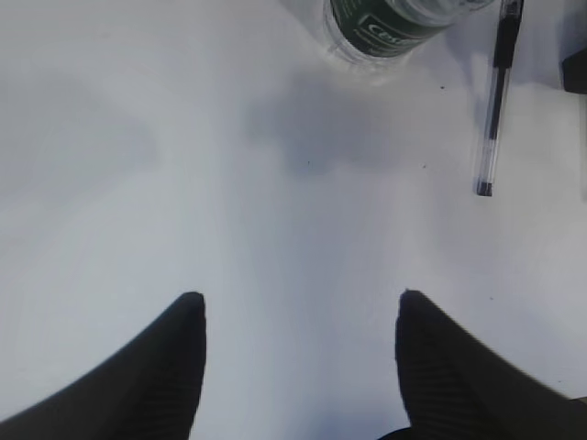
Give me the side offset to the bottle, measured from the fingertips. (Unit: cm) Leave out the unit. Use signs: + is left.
-3.5

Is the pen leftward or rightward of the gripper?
right

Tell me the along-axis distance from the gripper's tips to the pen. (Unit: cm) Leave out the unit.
21.6

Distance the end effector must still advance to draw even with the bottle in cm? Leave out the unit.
13.9

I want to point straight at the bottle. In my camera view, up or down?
up

